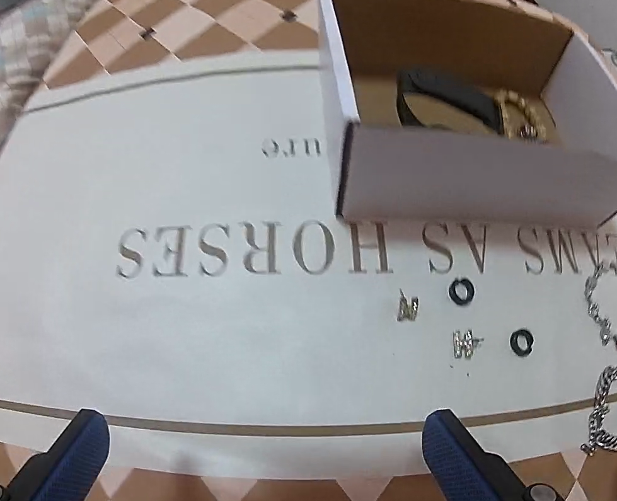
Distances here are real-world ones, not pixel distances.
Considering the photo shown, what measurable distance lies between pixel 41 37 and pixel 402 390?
0.471 m

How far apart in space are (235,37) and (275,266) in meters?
0.200

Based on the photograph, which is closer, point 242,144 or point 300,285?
point 300,285

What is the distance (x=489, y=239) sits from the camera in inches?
7.83

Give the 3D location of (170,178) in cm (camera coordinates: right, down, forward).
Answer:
(-7.9, -4.4, 21.3)

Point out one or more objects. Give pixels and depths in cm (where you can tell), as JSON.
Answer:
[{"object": "black band", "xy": [442, 92]}, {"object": "gold beaded bracelet", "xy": [523, 115]}, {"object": "thin silver chain", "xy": [614, 307]}, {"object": "white cardboard box", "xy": [482, 181], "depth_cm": 16.9}]

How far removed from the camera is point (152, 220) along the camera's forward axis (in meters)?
0.202

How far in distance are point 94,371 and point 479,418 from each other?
19.3 centimetres

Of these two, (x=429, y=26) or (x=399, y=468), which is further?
(x=429, y=26)

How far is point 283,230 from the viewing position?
19.9 centimetres

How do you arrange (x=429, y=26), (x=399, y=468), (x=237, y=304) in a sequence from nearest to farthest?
(x=399, y=468)
(x=237, y=304)
(x=429, y=26)

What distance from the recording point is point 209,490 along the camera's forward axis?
5.70 inches

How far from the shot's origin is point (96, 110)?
0.793ft

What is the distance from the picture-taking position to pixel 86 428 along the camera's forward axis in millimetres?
88

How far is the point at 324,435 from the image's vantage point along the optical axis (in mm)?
157

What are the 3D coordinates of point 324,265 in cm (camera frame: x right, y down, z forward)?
(0.8, 0.7, 19.1)

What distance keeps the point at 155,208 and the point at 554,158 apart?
206 millimetres

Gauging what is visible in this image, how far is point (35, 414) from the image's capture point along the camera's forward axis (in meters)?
0.154
